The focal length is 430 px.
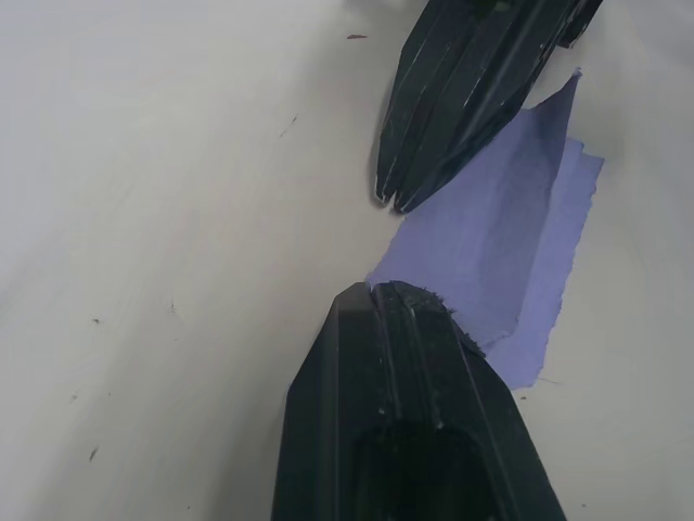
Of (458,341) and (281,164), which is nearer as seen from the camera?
(458,341)

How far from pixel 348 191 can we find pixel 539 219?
2.02 inches

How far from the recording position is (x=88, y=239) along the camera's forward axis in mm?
116

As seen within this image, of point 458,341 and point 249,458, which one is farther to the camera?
point 249,458

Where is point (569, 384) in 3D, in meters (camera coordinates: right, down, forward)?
(0.050, 0.028, 0.096)

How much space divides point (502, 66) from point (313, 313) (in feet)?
0.237

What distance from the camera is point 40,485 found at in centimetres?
8.7

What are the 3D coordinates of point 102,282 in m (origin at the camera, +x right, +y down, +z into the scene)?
(-0.063, 0.006, 0.109)

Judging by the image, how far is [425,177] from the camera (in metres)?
0.104

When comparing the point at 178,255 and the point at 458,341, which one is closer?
the point at 458,341

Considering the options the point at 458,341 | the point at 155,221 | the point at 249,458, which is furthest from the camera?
the point at 155,221

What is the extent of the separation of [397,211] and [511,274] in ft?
0.111

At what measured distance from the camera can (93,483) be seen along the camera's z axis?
0.087m

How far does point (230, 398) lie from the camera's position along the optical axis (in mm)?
95

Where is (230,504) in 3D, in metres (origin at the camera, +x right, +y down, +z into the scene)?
(-0.024, 0.049, 0.085)

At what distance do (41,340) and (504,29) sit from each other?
0.430 ft

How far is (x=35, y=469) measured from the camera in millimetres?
89

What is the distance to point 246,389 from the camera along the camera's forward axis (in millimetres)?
96

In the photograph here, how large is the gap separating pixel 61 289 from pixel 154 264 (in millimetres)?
24

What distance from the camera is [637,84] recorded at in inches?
5.73

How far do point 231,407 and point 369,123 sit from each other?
0.299ft

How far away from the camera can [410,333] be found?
0.067 metres

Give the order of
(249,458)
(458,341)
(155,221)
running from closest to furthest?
(458,341), (249,458), (155,221)
